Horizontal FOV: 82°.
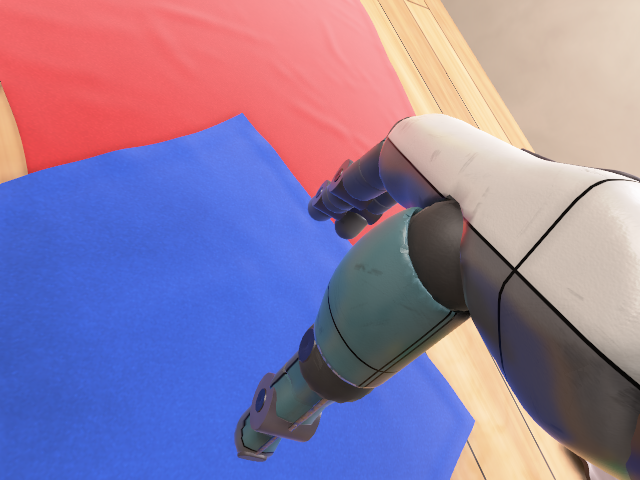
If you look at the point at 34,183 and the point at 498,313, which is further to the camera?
the point at 34,183

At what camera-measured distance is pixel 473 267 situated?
3.25 inches

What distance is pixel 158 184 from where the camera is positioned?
292 millimetres

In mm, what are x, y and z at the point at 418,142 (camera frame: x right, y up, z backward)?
(33, 33, -124)

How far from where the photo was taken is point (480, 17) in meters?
2.02

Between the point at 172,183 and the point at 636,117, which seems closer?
the point at 172,183

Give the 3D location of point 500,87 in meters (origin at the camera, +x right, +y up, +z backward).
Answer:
(0.976, 0.824, -2.007)

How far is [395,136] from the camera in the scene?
0.14 metres

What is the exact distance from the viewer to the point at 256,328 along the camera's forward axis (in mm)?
286

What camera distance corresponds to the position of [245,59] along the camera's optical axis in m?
0.42

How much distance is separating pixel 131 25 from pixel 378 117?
1.018ft

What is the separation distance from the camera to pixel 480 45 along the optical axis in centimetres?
204.8

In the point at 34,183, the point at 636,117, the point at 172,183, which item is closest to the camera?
the point at 34,183

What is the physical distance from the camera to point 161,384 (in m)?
0.24

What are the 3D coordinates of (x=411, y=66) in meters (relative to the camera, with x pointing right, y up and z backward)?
(0.160, 0.304, -0.650)

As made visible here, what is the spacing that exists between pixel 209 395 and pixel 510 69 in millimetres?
2253

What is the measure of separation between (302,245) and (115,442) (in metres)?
0.20

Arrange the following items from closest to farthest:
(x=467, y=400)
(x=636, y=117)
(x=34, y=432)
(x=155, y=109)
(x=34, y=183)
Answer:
(x=34, y=432)
(x=34, y=183)
(x=155, y=109)
(x=467, y=400)
(x=636, y=117)

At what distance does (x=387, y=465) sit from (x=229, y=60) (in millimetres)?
419

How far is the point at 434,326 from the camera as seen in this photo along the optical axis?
0.10 meters

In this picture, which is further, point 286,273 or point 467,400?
point 467,400

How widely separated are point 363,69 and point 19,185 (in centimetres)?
46.1

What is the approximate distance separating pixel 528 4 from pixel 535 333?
2.36 meters
